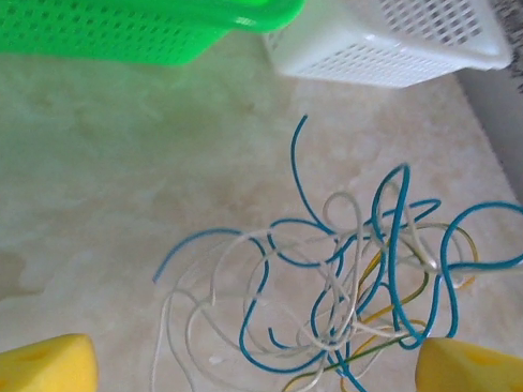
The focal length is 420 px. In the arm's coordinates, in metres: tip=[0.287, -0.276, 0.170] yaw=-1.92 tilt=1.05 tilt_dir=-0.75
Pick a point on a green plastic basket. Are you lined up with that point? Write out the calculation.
Green plastic basket: at (143, 2)
Where the gripper would land if it went straight down: (81, 386)
Offset right in the image ≈ -0.027 m (measured parallel to the ground, though from here the point appears right of the landing spot)
Offset up in the image ≈ 0.155 m
Image right, in the arm's axes = (cos(yaw), sin(yaw)) = (cos(-1.92), sin(-1.92)) = (-0.342, -0.940)
Image up, in the arm's axes = (-sin(yaw), cos(yaw)) = (0.940, -0.342)
Move = offset right · image right + offset up · image up = -0.027 · (-0.342, -0.940) + 0.155 · (0.940, -0.342) = (0.155, -0.028) m
New position = tip + move = (0.287, -0.276) + (0.155, -0.028) = (0.442, -0.304) m
Length of the move = √(0.155² + (-0.028)²) = 0.158 m
Lined up (within 0.02 m)? 0.158 ≥ 0.02, so no
